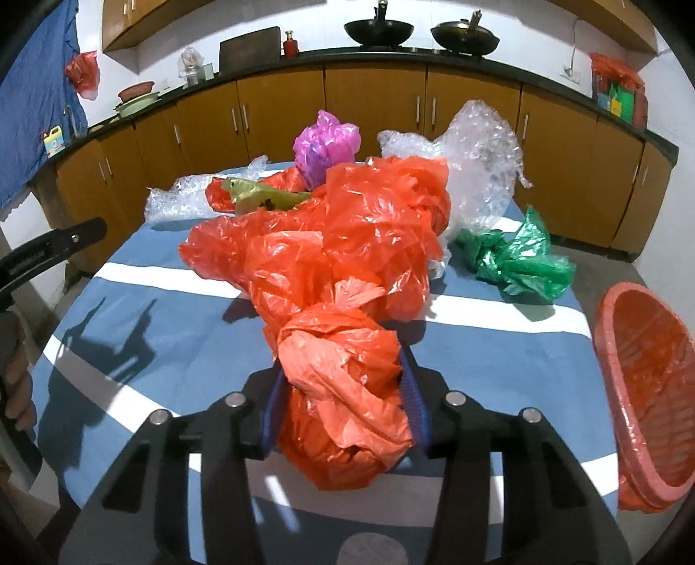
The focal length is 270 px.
Relative to the camera, point [244, 430] sits at a depth of 6.3cm.
Of point [380, 227] and the orange bag @ [343, 391], the one farther from the camera is point [380, 227].
Point [426, 114] sits 82.0cm from the camera.
The difference in camera distance, point [248, 344] minus point [256, 278], is 5.0cm.
Point [512, 108] appears at a camera distance of 69.8cm.
